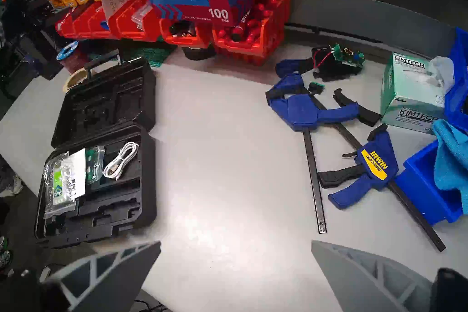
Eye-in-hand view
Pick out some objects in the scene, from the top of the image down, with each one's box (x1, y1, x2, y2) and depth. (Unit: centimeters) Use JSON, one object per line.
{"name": "red plastic bin", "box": [56, 10, 77, 39], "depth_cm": 60.0}
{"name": "red plastic bin", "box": [159, 19, 212, 48], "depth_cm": 42.4}
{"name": "Kimtech wipes box", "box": [381, 53, 445, 134], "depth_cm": 32.3}
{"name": "black plastic tool case", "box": [35, 58, 156, 248], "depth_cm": 53.2}
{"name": "blue plastic bin", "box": [396, 141, 463, 225], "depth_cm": 26.5}
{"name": "white coiled cable", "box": [103, 142, 139, 180], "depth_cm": 43.2}
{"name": "clear plastic bag", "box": [85, 146, 105, 184], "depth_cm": 45.0}
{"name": "clear plastic bag", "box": [43, 152, 76, 219], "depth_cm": 43.9}

